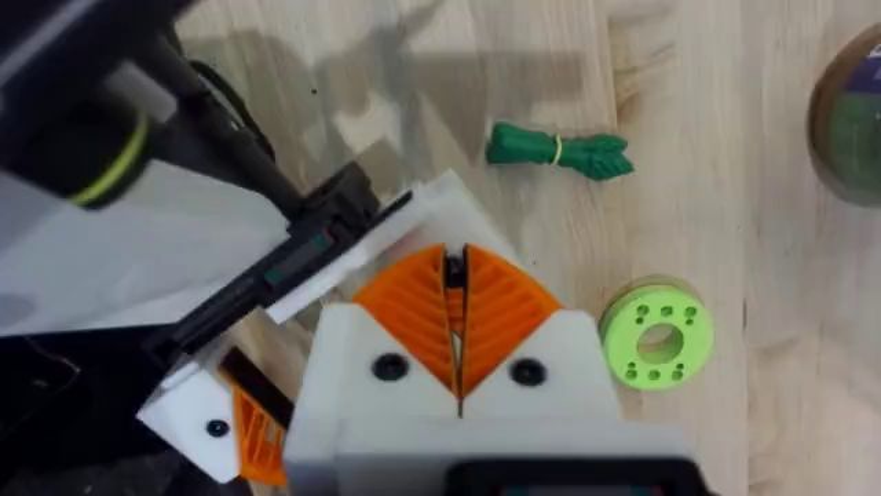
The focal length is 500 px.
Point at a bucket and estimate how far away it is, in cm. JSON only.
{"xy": [852, 124], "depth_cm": 32.6}
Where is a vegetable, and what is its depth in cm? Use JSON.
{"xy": [560, 149], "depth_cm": 34.4}
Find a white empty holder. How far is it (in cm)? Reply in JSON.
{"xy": [412, 219], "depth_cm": 18.4}
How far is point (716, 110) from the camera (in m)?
0.367
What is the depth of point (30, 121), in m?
0.070
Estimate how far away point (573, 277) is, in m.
0.401
